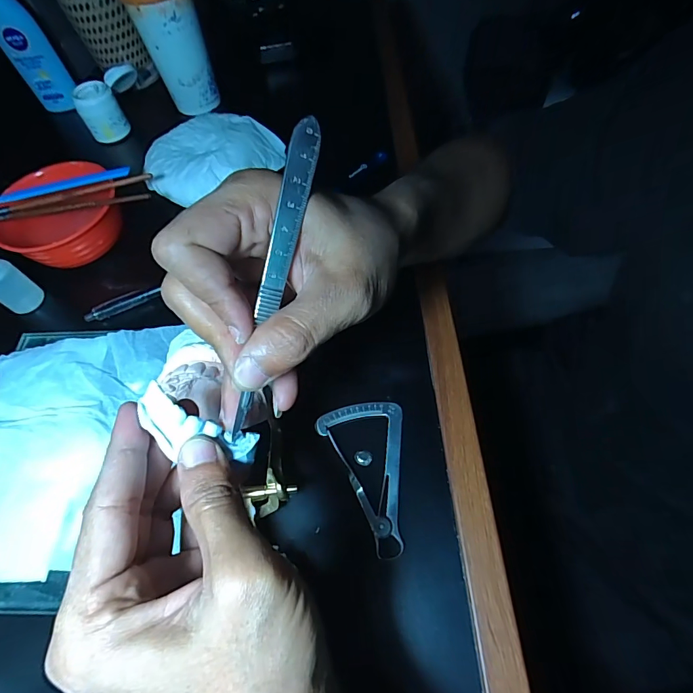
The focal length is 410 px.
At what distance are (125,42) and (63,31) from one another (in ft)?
0.29

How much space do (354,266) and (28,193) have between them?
36.4 centimetres

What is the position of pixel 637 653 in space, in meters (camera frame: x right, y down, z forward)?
(0.303, 0.320, 0.423)

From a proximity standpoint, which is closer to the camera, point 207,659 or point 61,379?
point 207,659

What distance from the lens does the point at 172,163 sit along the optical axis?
0.41 meters

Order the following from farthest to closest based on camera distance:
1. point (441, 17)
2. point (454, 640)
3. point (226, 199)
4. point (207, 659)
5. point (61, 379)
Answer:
point (441, 17), point (61, 379), point (454, 640), point (226, 199), point (207, 659)

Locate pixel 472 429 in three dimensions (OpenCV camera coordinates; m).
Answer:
(0.089, 0.058, 0.286)

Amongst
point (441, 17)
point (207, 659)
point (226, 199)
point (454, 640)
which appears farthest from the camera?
point (441, 17)

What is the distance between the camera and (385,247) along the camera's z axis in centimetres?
19.2

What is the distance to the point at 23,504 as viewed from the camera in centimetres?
26.4

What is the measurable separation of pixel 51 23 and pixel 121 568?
0.66 meters

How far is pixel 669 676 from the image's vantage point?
42.0 cm

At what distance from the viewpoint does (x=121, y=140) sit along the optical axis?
49.1 cm

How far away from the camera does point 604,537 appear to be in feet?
1.38

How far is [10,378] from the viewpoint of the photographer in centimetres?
31.4

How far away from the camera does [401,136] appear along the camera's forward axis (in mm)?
1042

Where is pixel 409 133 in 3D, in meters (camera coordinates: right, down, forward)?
(0.160, -0.544, 1.037)

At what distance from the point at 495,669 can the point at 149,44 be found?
2.035 ft

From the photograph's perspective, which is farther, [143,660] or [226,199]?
[226,199]

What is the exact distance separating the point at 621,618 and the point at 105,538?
512mm

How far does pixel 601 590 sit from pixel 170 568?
0.46 m

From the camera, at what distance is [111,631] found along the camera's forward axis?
5.16 inches

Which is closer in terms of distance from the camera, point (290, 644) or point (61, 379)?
point (290, 644)
